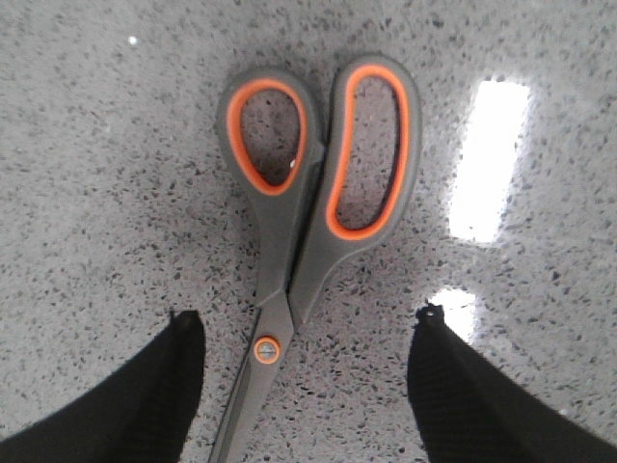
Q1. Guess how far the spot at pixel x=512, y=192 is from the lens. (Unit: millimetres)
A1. Measured from the camera, the spot at pixel x=512, y=192 is 179 millimeters away.

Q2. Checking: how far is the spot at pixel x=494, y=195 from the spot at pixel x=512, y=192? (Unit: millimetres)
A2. Measured in 3D, the distance from the spot at pixel x=494, y=195 to the spot at pixel x=512, y=192 is 7 millimeters.

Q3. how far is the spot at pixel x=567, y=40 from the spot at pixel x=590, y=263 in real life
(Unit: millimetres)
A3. distance from the spot at pixel x=590, y=263 to the spot at pixel x=567, y=40 is roughly 82 millimeters

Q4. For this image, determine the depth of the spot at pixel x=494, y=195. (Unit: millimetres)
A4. The camera is separated from the spot at pixel x=494, y=195 by 180 millimeters.

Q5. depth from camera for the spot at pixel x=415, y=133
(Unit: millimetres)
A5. Along the camera's viewing axis, the spot at pixel x=415, y=133 is 172 millimeters out.

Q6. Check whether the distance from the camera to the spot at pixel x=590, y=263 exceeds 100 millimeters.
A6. yes

